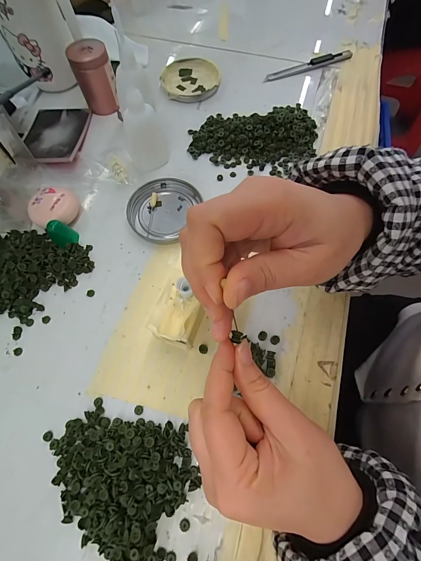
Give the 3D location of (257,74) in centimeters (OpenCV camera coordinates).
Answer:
(7.2, -31.7, 43.3)

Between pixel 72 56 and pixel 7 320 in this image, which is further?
pixel 72 56

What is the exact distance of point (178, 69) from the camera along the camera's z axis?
0.397 metres

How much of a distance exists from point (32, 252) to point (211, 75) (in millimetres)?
331

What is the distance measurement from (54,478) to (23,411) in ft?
0.194

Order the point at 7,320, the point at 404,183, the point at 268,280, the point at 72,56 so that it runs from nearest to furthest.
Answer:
the point at 268,280 < the point at 404,183 < the point at 7,320 < the point at 72,56

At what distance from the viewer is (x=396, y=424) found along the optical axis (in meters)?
0.255

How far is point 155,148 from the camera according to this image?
1.011 feet

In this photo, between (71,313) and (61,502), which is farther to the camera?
(71,313)

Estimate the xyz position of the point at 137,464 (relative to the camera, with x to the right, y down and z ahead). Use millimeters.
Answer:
(-53, 134, 206)

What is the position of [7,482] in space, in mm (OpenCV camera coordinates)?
(-153, 152, 213)

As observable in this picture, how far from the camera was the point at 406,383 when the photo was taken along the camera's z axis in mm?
261

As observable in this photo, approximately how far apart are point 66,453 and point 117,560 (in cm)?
7.8

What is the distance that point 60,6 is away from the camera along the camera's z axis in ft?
1.011

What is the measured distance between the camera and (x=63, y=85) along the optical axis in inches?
14.82

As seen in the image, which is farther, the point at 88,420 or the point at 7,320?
the point at 7,320

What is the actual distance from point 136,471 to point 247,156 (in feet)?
1.064

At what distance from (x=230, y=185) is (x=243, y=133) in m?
0.065

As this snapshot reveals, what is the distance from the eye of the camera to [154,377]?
0.786 feet

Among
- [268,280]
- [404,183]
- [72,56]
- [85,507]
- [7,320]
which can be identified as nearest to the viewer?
[268,280]

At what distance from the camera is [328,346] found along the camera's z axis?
24.7cm

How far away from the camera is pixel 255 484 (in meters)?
0.137

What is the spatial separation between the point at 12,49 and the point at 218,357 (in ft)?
1.434
